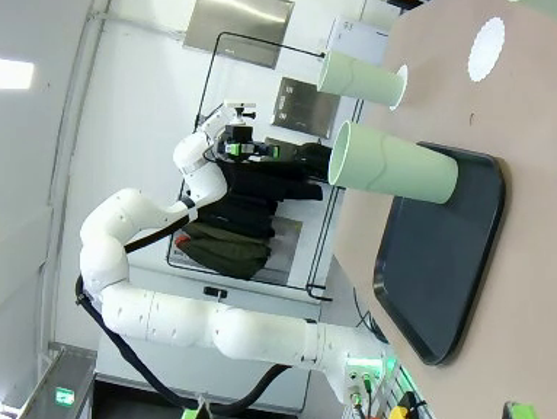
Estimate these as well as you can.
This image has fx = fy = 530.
Prompt: Let me know the depth of the bare coaster at (487, 48). Answer in a sentence.
Response: The bare coaster at (487, 48) is at a depth of 66 cm.

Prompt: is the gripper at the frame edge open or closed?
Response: It looks open, with its green tips spread apart.

Prompt: Checking: how far is point (178, 56) from my camera right now? Tell me briefly.
Response: In camera coordinates, point (178, 56) has a depth of 432 cm.

Prompt: What's the z-distance of point (339, 37) from the camera? Answer in a sentence.
Response: In this image, the depth of point (339, 37) is roughly 418 cm.

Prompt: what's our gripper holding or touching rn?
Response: nothing visible

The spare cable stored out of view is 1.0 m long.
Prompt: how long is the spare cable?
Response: 1.0 m

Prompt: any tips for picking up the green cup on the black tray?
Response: Grip it gently around the sides and keep it upright so it doesn't tip over.

